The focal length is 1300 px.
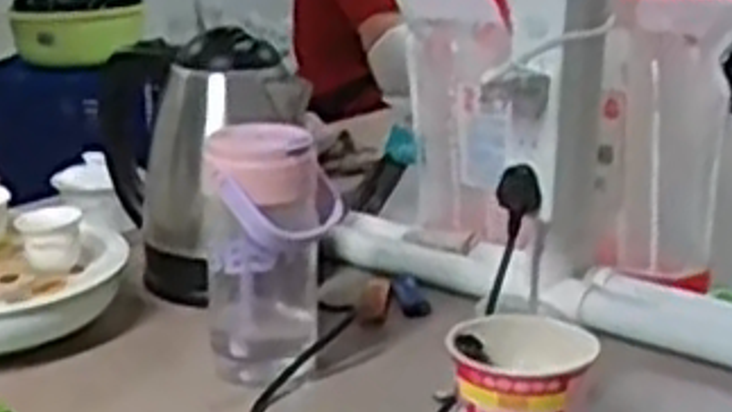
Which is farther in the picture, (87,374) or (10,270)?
(10,270)

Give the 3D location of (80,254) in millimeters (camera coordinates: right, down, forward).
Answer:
(-238, 40, 1068)

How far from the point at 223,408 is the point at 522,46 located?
1.197 feet

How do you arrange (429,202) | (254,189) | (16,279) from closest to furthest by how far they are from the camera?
(254,189)
(16,279)
(429,202)

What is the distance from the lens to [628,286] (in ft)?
3.226

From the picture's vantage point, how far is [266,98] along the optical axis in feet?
3.540

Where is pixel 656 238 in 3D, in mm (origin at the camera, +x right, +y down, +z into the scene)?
(228, 26, 1042)

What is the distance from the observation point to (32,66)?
240.2cm

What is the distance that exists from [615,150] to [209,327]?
33.7 centimetres

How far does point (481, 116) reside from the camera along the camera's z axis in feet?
3.521

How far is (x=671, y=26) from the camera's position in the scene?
3.232 ft

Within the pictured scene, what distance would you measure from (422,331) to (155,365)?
0.690 feet

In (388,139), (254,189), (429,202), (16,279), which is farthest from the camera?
(388,139)

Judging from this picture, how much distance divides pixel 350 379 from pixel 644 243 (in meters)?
0.255

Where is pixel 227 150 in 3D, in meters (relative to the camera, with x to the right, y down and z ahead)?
(-0.095, -0.038, 0.893)

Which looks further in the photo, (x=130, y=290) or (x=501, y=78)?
(x=130, y=290)

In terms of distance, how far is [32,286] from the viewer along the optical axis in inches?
40.76

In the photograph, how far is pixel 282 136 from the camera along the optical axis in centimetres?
90.5

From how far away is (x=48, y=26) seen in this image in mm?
2351

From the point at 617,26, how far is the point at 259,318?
0.356 m

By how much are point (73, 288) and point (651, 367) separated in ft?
1.450

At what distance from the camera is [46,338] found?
0.972 meters

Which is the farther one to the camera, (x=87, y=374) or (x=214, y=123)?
(x=214, y=123)
